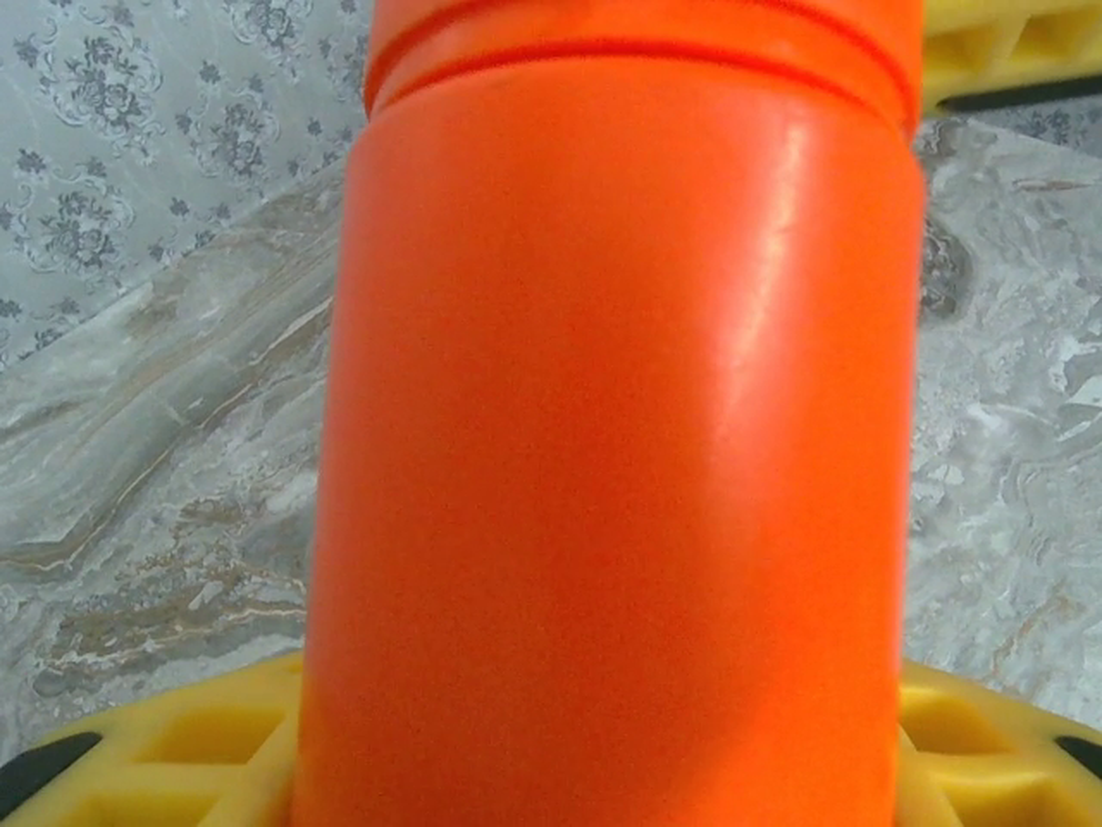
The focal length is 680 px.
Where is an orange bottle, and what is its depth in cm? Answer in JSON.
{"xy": [603, 431], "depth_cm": 4.7}
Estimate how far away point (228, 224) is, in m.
0.478
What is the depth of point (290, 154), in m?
0.491
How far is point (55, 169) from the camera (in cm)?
37.6
